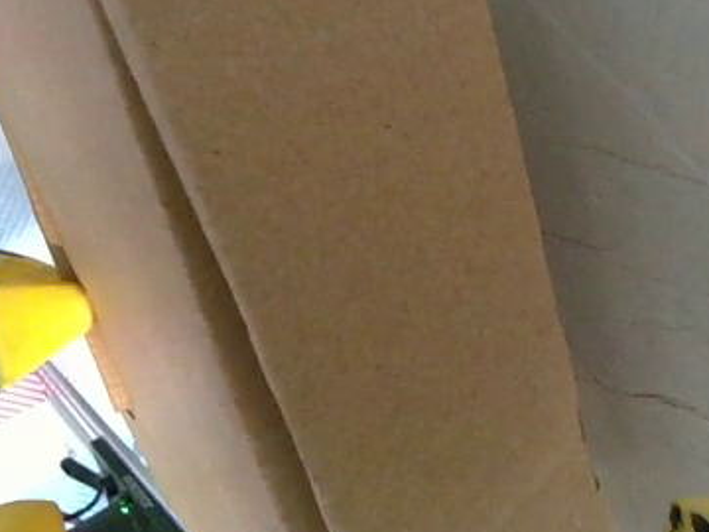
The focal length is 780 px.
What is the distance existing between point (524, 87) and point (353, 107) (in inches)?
1.98

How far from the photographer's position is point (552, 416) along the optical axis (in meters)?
0.104

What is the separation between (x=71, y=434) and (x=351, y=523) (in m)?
0.742

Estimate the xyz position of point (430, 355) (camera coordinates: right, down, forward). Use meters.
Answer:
(0.009, 0.010, 0.091)

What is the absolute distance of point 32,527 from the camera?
86 mm

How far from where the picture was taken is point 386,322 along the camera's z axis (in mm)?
87

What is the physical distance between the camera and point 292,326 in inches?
3.20

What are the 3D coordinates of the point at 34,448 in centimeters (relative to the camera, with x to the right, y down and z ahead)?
(-35.3, 20.1, 85.2)

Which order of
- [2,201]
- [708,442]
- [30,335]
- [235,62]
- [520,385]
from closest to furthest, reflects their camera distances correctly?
1. [235,62]
2. [520,385]
3. [708,442]
4. [30,335]
5. [2,201]

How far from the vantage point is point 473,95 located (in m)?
0.086

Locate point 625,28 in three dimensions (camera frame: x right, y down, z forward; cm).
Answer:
(3.6, -3.2, 10.2)

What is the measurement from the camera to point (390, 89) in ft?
0.265

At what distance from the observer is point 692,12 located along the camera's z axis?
0.094m

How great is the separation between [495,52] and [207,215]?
0.037 m

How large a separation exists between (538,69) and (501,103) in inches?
1.27

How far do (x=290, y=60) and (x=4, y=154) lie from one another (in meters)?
0.462

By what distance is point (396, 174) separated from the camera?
8.3 cm

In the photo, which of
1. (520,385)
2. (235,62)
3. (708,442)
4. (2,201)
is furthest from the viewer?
(2,201)

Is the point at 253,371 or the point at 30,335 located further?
the point at 30,335

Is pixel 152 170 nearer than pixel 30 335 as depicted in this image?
Yes

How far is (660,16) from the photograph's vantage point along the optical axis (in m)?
0.097

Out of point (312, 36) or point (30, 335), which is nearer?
point (312, 36)
